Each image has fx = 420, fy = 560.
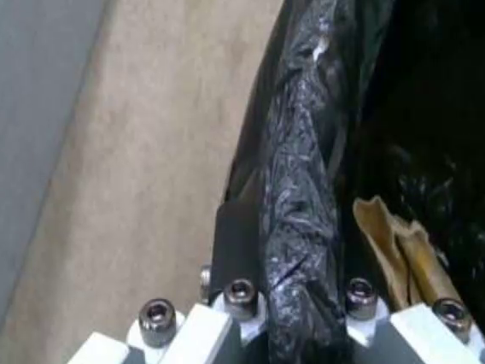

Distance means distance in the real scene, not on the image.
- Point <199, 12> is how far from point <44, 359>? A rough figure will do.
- 40 cm.
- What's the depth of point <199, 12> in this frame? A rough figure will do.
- 60 cm.
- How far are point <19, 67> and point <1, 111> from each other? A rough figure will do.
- 5 cm.
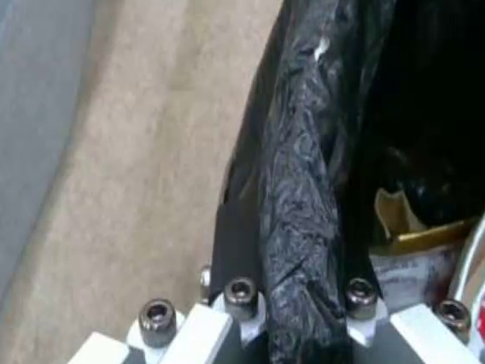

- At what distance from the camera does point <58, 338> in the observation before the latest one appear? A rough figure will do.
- 47 cm.
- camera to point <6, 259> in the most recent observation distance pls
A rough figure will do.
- 49 cm.
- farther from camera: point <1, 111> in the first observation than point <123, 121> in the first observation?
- No.
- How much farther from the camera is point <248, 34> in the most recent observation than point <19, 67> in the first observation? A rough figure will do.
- 19 cm.
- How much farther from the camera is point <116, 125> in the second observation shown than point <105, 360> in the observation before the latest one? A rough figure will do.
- 52 cm.
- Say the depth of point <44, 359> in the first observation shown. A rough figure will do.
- 47 cm.
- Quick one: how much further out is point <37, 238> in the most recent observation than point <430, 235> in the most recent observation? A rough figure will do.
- 34 cm.
